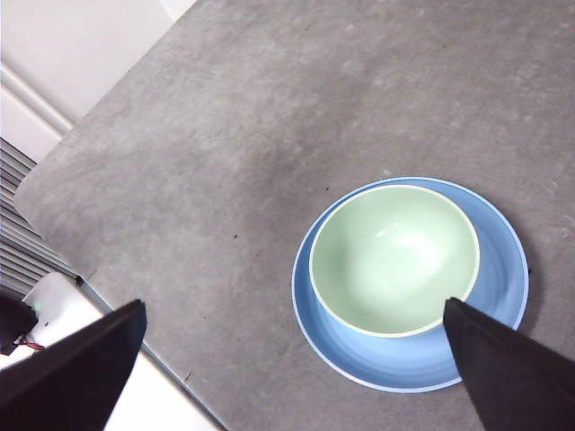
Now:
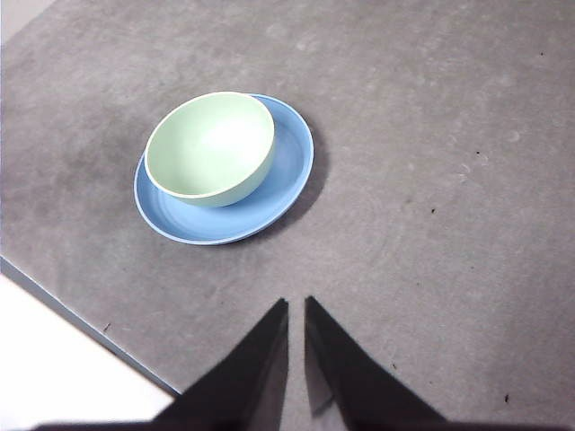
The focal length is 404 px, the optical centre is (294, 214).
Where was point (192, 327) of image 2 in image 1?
[266, 385]
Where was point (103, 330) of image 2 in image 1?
[185, 380]
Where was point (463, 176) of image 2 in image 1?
[567, 231]
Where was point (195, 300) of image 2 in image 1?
[269, 356]
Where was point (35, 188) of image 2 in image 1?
[131, 232]
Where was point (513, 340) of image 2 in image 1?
out of view
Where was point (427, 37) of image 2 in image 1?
[521, 63]
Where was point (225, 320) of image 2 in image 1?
[298, 381]
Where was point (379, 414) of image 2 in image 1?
on the gripper
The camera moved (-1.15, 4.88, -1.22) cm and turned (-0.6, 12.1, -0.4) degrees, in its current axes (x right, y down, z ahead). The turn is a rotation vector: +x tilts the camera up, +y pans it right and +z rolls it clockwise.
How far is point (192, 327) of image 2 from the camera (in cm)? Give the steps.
Match in image 1: (266, 385)
Lens distortion: small
With the camera's turn undone = (266, 385) rotated by (0.6, -12.1, 0.4) degrees = (177, 386)
Parallax in y = 386 - 327 = 59 px
Pixels from centre = 386 - 214 = 172 px
Depth = (focal length · move down - pixels from centre · move ahead) / parallax = (404 · 4.88 - 172 · (-1.22)) / 59 = (1971.52 - (-209.84)) / 59 = 2181.36 / 59 = 37.0 cm
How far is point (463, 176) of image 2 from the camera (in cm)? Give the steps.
Match in image 1: (567, 231)
Lens distortion: small
With the camera's turn undone = (567, 231) rotated by (0.6, -12.1, 0.4) degrees = (457, 227)
Parallax in y = 227 - 176 = 51 px
Pixels from centre = 227 - 214 = 13 px
Depth = (focal length · move down - pixels from centre · move ahead) / parallax = (404 · 4.88 - 13 · (-1.22)) / 51 = (1971.52 - (-15.86)) / 51 = 1987.38 / 51 = 39.0 cm
